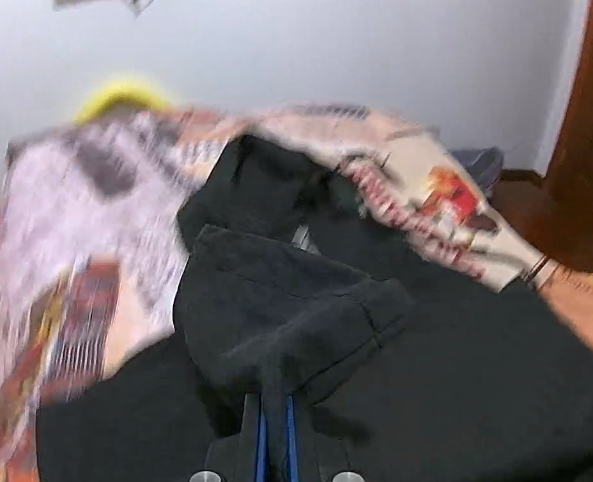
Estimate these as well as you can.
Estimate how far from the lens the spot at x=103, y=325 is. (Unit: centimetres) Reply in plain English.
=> From the viewpoint of this photo, the spot at x=103, y=325 is 34.7 cm away.
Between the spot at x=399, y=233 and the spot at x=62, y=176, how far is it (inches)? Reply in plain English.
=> The straight-line distance between the spot at x=62, y=176 and the spot at x=399, y=233 is 16.3 in.
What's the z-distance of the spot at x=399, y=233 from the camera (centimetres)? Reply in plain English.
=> The spot at x=399, y=233 is at a depth of 38.9 cm.
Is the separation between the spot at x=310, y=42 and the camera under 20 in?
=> nope
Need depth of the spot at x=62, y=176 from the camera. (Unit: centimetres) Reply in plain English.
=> Measured from the camera, the spot at x=62, y=176 is 43.9 cm away.
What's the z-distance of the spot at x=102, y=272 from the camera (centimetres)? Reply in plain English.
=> The estimated depth of the spot at x=102, y=272 from the camera is 38.0 cm.
